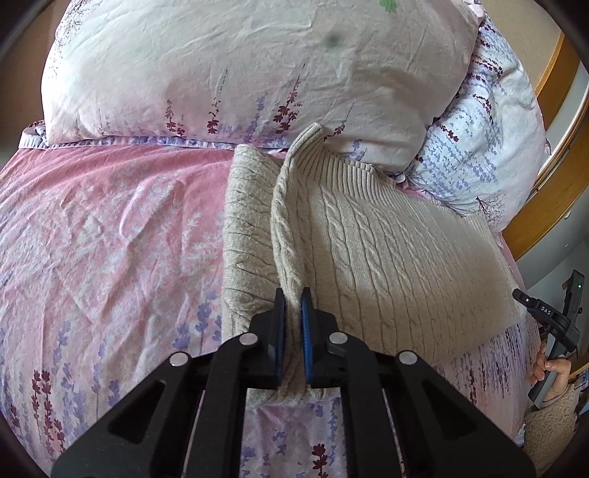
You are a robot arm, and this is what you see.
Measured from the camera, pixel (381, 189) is 24.4 cm away.
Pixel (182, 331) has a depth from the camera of 10.9 cm.
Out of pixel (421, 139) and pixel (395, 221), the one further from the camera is pixel (421, 139).
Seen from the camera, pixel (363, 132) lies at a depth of 20.4 cm.
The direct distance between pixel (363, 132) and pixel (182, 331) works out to 23.0 cm.
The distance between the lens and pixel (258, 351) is 7.3 cm.
